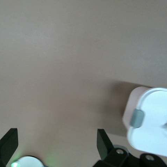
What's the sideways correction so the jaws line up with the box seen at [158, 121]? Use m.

right: 0.330 metres

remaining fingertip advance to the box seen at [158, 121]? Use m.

roughly 0.289 metres

